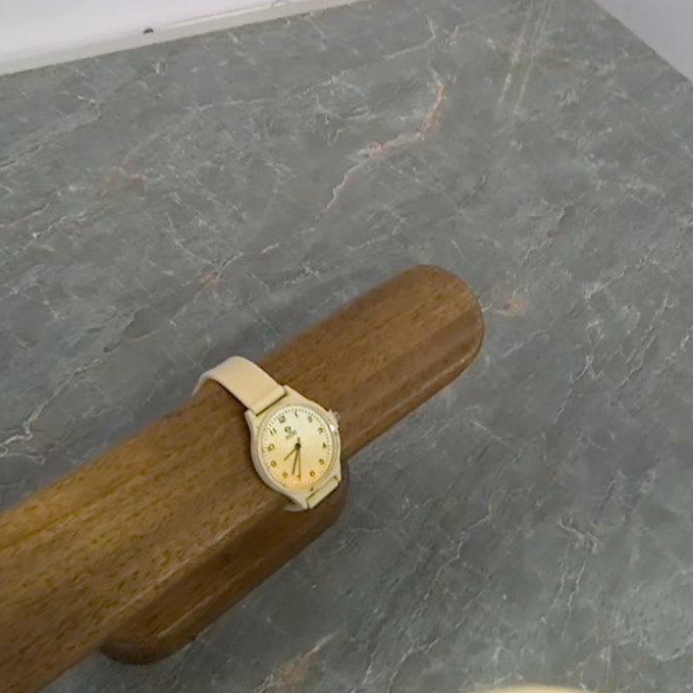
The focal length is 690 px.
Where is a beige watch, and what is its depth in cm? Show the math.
Position in the image: (294, 429)
Edges: (238, 357), (329, 492)
Apparent size = sqrt((329 - 238)**2 + (492 - 357)**2) = 163 px
Physical size ~ 5.7 cm
Depth = focal length * physical size / apparent size = 690 * 5.7 / 163 = 24.1 cm
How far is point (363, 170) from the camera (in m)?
0.460
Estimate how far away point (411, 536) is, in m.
0.328
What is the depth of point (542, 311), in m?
0.421
